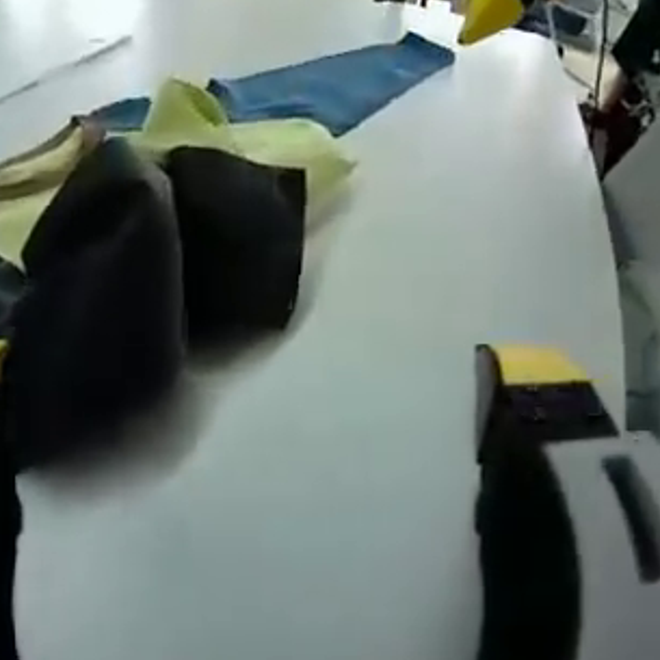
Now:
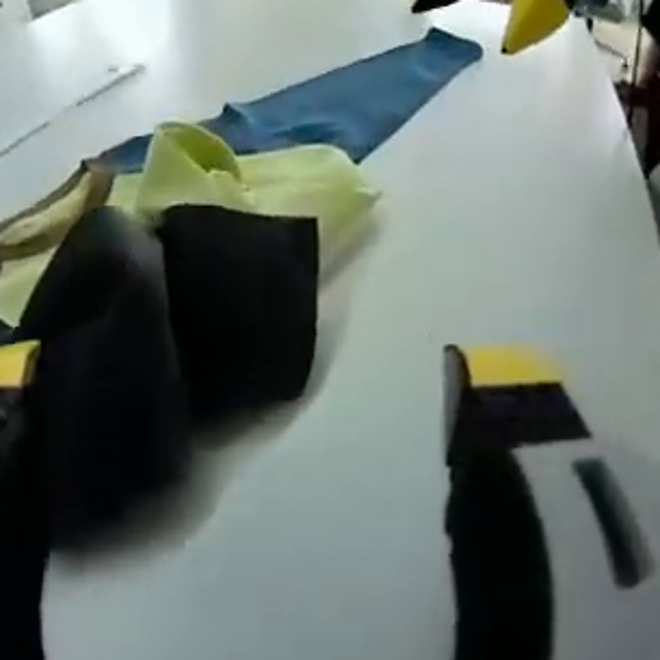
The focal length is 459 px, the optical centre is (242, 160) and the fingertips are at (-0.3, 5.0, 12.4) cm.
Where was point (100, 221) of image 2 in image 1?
[109, 154]
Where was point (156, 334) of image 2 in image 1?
[165, 251]
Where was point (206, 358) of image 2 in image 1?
[204, 283]
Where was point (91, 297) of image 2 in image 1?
[100, 220]
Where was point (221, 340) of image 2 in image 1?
[219, 267]
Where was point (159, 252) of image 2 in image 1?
[166, 181]
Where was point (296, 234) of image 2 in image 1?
[287, 183]
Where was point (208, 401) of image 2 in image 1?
[201, 327]
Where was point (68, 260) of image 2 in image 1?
[72, 193]
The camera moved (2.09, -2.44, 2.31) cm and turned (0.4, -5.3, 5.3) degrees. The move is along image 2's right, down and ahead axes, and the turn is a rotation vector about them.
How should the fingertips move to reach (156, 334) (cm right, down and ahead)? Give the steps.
In image 1: (165, 251)
Lens distortion: too large to triangulate
Depth ~ 16.0 cm
Right of the camera ~ -3.2 cm
Down from the camera ~ 6.5 cm
Offset = (right, down, depth) - fingertips = (-3.2, 6.5, 16.0) - (-0.3, 5.0, 12.4) = (-2.9, 1.5, 3.6) cm
Between the fingers? no
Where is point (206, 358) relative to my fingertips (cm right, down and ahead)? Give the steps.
In image 1: (204, 283)
Lens distortion: too large to triangulate
Depth ~ 17.6 cm
Right of the camera ~ -1.5 cm
Down from the camera ~ 8.2 cm
Offset = (right, down, depth) - fingertips = (-1.5, 8.2, 17.6) - (-0.3, 5.0, 12.4) = (-1.2, 3.2, 5.2) cm
Between the fingers? no
